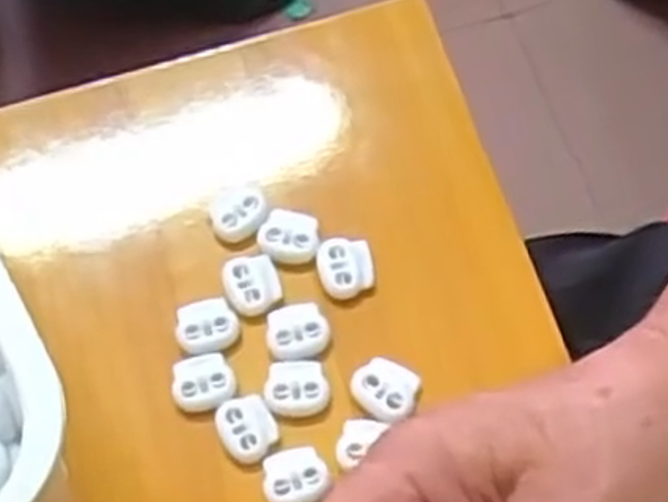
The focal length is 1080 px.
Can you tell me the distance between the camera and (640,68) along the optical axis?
1.14 metres

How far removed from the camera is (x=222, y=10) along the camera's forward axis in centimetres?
101.1

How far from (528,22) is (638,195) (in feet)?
0.91

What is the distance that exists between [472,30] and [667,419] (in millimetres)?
794

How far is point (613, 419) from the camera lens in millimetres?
286

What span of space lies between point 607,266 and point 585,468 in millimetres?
221

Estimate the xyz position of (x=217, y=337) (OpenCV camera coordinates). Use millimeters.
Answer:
(-41, 30, 374)

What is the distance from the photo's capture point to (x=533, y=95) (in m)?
1.12

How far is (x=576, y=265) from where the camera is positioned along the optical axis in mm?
491

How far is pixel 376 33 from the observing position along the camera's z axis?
16.41 inches

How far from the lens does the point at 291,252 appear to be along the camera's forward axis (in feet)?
1.27

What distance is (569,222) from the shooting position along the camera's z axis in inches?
48.25

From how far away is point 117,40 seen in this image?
1075mm

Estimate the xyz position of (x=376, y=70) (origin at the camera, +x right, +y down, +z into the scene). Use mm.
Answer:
(15, -67, 411)

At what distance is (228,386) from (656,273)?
0.691 feet

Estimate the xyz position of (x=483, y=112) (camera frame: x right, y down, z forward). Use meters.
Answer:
(0.146, -0.137, 1.114)
